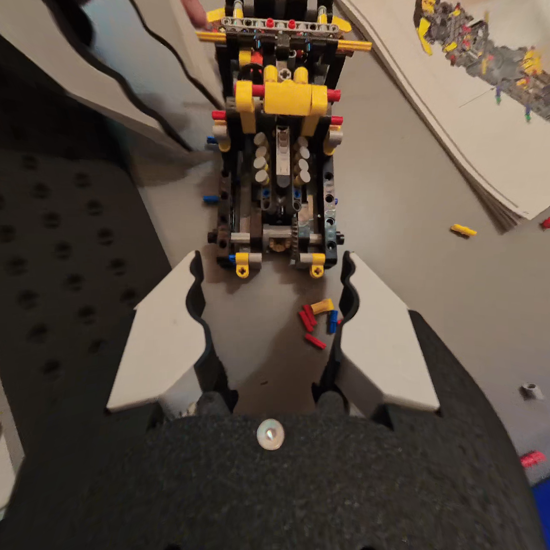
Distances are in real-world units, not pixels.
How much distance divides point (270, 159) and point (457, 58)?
21.1cm

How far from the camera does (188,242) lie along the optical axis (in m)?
0.170

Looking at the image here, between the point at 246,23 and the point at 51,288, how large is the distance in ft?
0.692

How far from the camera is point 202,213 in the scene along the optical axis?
0.571 feet

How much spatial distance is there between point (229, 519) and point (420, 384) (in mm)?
54

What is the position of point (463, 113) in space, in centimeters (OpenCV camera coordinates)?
(16.1, -13.8, 19.7)

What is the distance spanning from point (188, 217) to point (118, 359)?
0.125m

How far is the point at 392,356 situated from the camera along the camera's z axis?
70mm

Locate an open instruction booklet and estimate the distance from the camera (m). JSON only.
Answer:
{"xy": [446, 134], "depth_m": 0.193}

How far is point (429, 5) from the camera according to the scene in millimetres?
211

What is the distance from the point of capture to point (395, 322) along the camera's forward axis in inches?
3.24

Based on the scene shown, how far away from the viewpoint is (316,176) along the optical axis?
0.537 feet

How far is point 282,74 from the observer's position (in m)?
0.143

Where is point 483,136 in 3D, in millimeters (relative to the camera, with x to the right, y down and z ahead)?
(176, -117, 195)

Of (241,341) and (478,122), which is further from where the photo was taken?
(478,122)

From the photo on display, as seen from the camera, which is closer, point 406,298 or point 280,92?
point 280,92

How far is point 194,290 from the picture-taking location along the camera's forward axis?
0.100 metres

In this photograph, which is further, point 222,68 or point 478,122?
point 478,122
